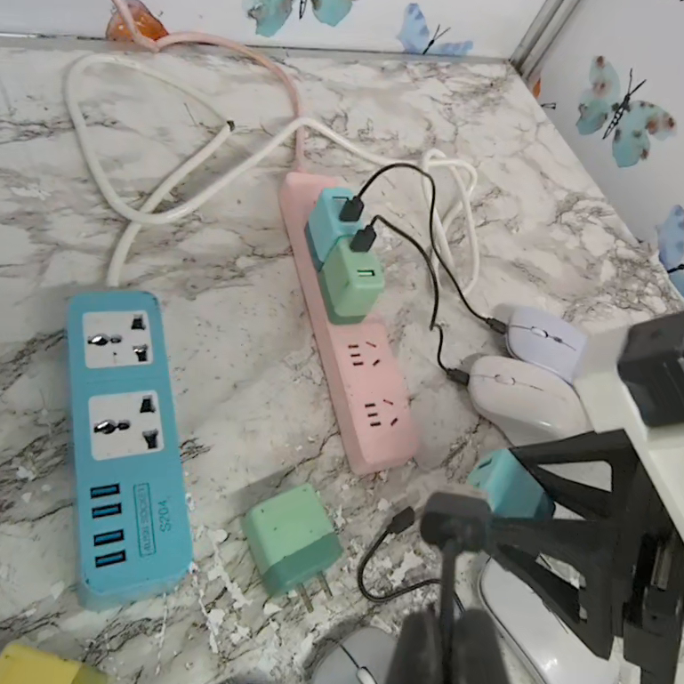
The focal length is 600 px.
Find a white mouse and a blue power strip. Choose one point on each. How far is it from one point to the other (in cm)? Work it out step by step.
White mouse: at (521, 394), depth ≈ 48.0 cm
Blue power strip: at (130, 476), depth ≈ 30.7 cm
Offset in the image plane ≈ 22.7 cm
Depth offset = 48.0 − 30.7 = 17.3 cm
Straight-line distance = √(offset in the image plane² + depth offset²) = √(22.7² + 17.3²) = 28.5 cm
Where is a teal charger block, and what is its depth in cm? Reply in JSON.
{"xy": [515, 494], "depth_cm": 31.4}
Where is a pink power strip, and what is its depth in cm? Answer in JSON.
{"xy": [366, 383], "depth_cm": 41.0}
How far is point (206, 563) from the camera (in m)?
0.329
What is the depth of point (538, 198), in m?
0.682
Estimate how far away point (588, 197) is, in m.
0.737
